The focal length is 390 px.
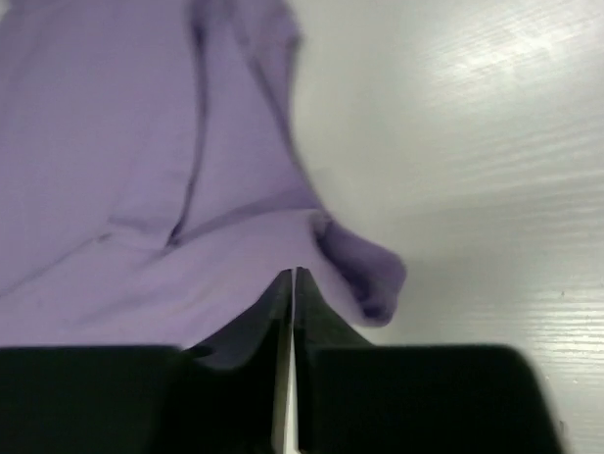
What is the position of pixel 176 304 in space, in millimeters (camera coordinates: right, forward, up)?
(-103, 318, -64)

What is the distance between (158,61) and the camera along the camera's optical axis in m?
0.28

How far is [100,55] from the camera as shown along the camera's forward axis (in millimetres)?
304

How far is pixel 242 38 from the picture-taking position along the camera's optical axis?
24.5cm

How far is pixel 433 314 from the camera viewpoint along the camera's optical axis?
22.4 cm

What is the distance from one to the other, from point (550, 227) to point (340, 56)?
0.15m

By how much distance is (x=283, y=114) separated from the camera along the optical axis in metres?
0.24

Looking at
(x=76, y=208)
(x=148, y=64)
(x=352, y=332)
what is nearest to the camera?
(x=352, y=332)

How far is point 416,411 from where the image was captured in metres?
0.03

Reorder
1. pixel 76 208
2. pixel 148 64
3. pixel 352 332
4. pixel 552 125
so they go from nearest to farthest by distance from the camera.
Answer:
pixel 352 332, pixel 552 125, pixel 148 64, pixel 76 208

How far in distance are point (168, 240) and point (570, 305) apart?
0.27 m

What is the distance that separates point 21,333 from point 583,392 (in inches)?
21.15

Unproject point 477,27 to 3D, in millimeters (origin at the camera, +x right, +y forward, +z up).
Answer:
(87, 189, 99)

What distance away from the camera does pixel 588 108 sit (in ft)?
0.57

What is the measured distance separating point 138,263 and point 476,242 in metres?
0.27

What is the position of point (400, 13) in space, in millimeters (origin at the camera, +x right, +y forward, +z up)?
(52, 202, 113)

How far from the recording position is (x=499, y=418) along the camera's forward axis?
3.0cm

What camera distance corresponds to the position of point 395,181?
22.1 cm

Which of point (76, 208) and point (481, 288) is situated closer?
point (481, 288)

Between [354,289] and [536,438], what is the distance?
211mm

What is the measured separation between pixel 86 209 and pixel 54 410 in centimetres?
36.4

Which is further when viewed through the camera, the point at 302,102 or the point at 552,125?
the point at 302,102

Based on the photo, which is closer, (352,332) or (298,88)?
(352,332)
